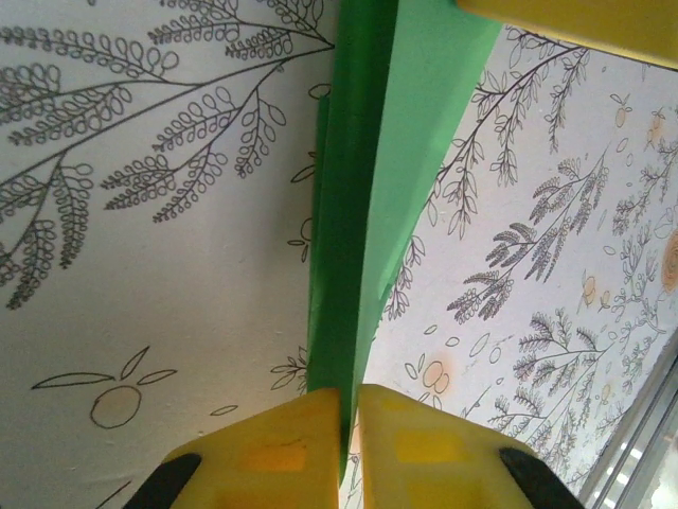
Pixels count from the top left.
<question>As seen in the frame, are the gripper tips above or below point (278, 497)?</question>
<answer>Above</answer>
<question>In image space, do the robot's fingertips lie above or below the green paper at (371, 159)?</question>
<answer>Below</answer>
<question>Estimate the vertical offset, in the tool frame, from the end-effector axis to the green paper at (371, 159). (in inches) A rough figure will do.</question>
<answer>Up: 2 inches</answer>
